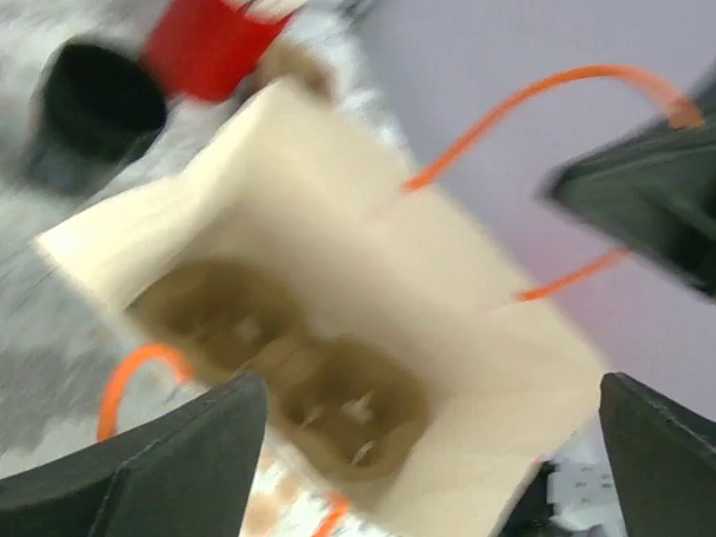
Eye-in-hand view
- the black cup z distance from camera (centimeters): 46.3
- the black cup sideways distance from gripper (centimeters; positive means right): -26.1
